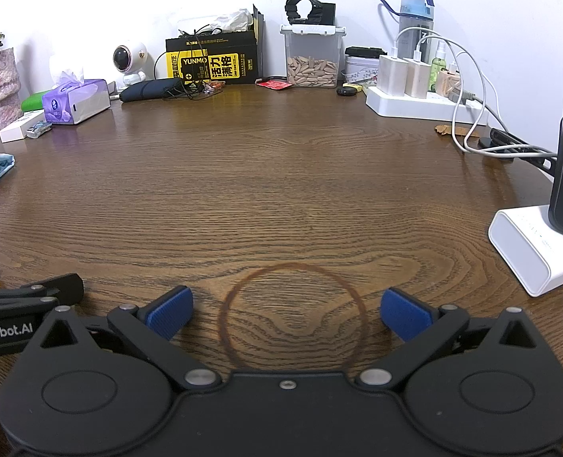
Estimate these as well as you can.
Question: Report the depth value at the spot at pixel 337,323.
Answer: 149 millimeters

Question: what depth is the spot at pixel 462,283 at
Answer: 163 millimeters

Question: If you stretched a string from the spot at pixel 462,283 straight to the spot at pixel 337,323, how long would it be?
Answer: 86 millimeters

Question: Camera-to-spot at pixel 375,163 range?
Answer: 279 millimeters

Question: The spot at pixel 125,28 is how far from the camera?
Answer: 514 millimeters

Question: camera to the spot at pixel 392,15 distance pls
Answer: 472 millimeters

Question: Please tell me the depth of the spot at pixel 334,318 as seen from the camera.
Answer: 151 millimeters

